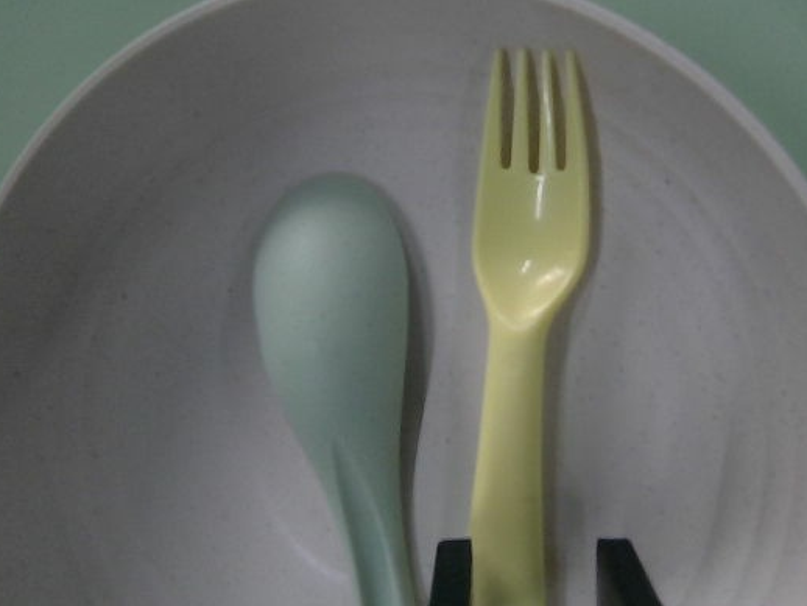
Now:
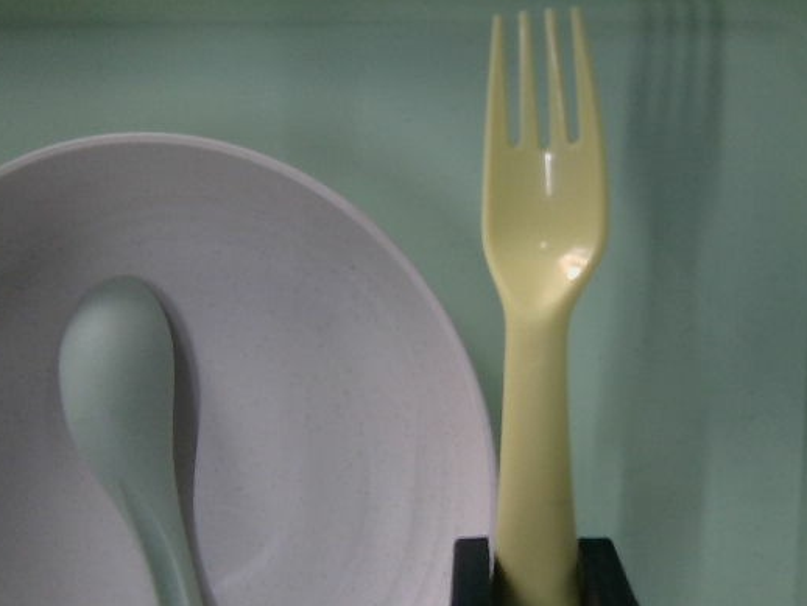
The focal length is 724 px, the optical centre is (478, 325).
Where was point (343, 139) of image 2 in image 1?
[653, 4]
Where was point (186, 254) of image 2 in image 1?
[428, 150]
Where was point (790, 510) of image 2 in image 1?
out of view
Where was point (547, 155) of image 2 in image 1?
moved
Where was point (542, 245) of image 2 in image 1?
moved
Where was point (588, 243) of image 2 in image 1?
moved
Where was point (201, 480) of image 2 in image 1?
[424, 450]
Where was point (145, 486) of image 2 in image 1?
[359, 454]
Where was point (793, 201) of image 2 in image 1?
out of view
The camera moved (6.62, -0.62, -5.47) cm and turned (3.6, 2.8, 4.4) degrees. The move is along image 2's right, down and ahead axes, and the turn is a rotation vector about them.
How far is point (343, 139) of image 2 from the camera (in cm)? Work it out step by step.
Match in image 1: (653, 4)
Lens distortion: small
With the camera's turn undone = (653, 4) rotated by (-3.6, -2.8, -4.4) degrees = (590, 49)
Disparity in x = 590 − 343 = 247 px
Pixels from centre = 590 − 478 = 112 px
Depth = (focal length × move right − pixels from centre × move ahead) ÷ disparity = (724 × 6.62 − 112 × (-5.47)) ÷ 247 = (4792.88 − (-612.64)) ÷ 247 = 5405.52 ÷ 247 = 21.9 cm
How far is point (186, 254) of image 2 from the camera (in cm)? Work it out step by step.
Match in image 1: (428, 150)
Lens distortion: small
With the camera's turn undone = (428, 150) rotated by (-3.6, -2.8, -4.4) degrees = (382, 202)
Disparity in x = 382 − 186 = 196 px
Pixels from centre = 382 − 478 = -96 px
Depth = (focal length × move right − pixels from centre × move ahead) ÷ disparity = (724 × 6.62 − (-96) × (-5.47)) ÷ 196 = (4792.88 − 525.12) ÷ 196 = 4267.76 ÷ 196 = 21.8 cm
